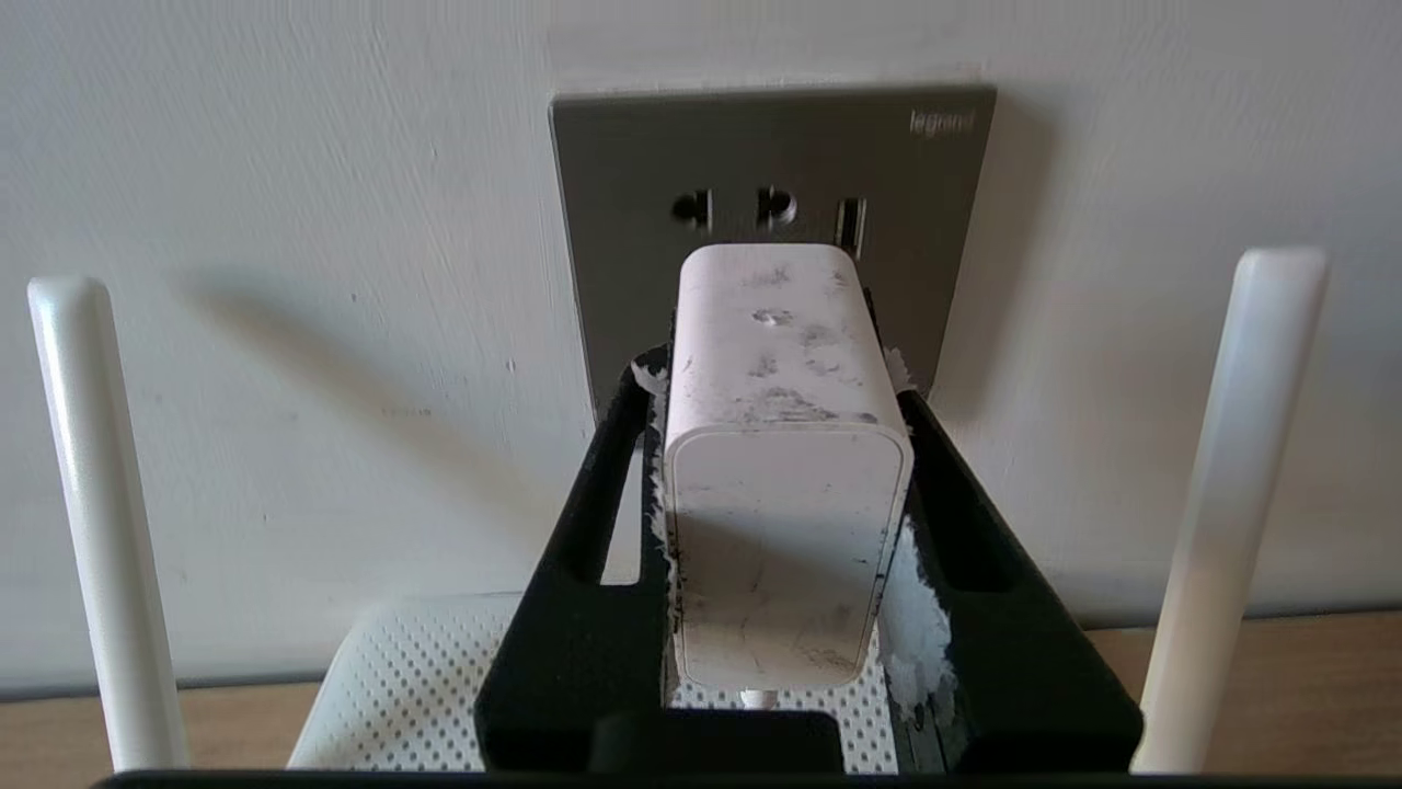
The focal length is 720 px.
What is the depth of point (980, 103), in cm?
13.7
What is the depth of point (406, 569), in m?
0.225
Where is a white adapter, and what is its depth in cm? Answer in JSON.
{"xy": [785, 450], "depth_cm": 8.6}
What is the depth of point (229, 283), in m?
0.163
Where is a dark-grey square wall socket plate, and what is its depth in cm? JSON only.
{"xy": [845, 166], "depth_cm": 14.3}
